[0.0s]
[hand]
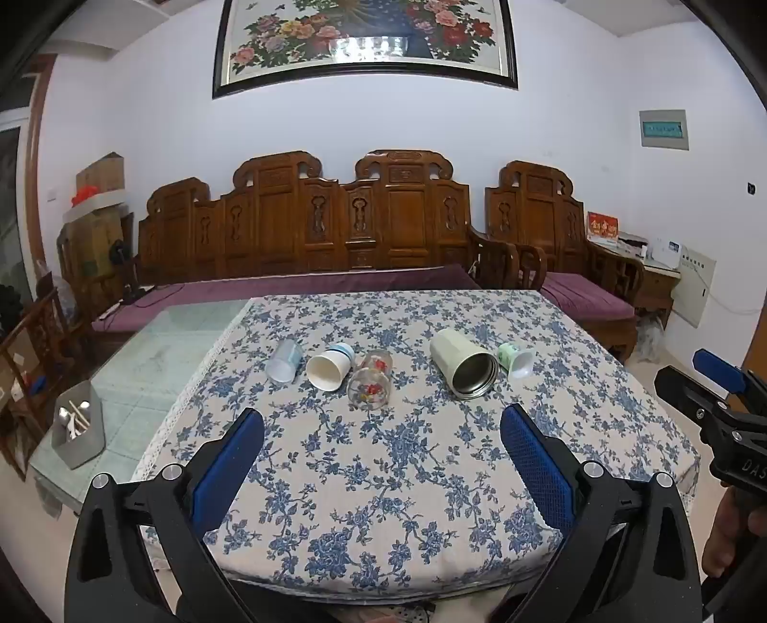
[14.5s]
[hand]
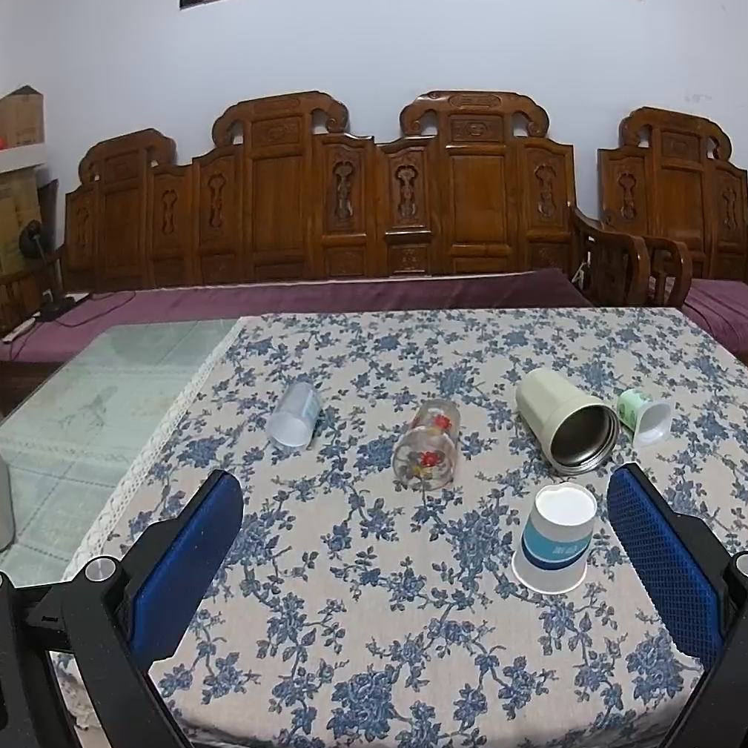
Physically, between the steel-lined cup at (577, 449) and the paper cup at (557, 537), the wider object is the steel-lined cup.
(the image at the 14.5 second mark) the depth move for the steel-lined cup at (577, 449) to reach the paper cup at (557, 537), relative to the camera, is closer
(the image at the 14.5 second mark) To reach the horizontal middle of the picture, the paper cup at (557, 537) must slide left.
